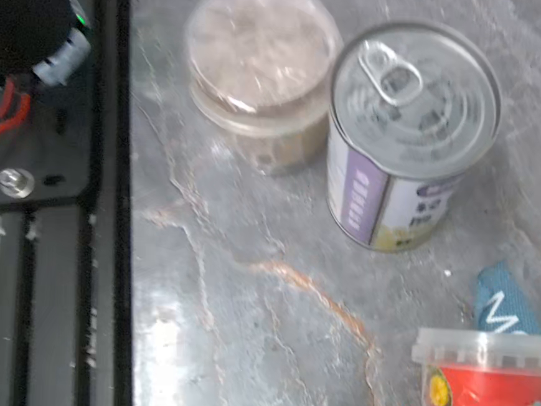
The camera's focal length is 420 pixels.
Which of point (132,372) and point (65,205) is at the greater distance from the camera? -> point (65,205)
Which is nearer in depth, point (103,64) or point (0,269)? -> point (0,269)
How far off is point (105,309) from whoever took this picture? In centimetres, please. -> 23.8 centimeters
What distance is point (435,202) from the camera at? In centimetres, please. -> 18.1 centimeters
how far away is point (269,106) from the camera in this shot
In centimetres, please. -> 20.1 centimeters
